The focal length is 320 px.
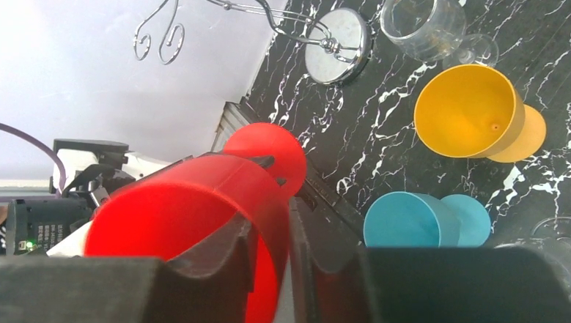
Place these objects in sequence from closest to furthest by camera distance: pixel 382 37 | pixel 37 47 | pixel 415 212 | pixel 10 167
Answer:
pixel 415 212 < pixel 382 37 < pixel 37 47 < pixel 10 167

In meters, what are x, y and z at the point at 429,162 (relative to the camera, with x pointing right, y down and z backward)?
(0.210, 0.001, -0.468)

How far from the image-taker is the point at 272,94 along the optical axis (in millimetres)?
745

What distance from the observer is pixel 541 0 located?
38.2cm

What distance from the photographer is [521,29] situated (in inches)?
15.55

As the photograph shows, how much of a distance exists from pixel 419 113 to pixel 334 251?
0.898 ft

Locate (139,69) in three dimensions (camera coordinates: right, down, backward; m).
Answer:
(-0.328, -0.206, -0.703)

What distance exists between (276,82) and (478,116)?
18.44 inches

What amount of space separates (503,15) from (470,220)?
0.267 meters

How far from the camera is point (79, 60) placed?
2.064ft

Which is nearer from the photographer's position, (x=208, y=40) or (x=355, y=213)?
(x=355, y=213)

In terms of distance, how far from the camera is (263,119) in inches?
30.11

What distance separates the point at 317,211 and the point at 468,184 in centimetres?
27.7

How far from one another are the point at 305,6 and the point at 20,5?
52.7cm

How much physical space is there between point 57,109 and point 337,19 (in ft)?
1.983

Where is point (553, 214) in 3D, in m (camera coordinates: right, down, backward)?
(0.301, 0.060, -0.362)

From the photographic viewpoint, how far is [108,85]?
0.686m

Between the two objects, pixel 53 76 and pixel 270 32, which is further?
pixel 270 32

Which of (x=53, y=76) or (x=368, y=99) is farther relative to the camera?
(x=53, y=76)

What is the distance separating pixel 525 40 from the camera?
0.391m

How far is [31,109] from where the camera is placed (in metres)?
0.633

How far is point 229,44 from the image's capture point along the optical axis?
2.577 feet

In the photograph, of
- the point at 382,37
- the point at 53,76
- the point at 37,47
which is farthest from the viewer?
the point at 53,76
